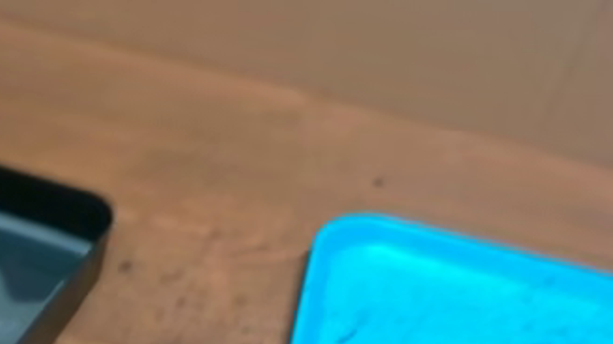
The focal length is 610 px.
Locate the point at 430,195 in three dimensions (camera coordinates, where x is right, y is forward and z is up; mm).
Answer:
(97, 498, -20)

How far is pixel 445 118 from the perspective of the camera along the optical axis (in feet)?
2.01

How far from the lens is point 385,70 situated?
59.8 cm

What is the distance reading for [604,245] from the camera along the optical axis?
490mm

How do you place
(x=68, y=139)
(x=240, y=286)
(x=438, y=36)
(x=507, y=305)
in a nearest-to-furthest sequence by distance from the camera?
(x=240, y=286)
(x=507, y=305)
(x=68, y=139)
(x=438, y=36)

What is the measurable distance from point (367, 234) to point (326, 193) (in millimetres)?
63

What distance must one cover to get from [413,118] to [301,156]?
15.5 centimetres

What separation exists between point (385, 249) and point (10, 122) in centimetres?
30.3

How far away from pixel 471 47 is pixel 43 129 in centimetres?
37.9

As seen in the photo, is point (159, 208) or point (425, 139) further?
point (425, 139)

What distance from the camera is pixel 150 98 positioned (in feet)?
1.77

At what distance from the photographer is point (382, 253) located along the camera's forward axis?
16.40 inches

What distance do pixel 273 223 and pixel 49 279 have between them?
0.518 ft

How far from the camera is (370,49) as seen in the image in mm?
590

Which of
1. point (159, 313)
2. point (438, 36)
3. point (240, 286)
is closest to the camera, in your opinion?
point (159, 313)

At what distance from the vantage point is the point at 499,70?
1.916ft

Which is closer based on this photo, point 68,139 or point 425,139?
point 68,139

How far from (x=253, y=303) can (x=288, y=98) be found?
0.28 metres

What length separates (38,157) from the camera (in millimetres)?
430

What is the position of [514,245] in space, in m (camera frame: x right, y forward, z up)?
(0.152, 0.464, -0.056)

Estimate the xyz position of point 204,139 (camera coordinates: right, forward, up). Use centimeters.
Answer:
(-8.5, 49.9, 2.6)

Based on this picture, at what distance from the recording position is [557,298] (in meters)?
0.41
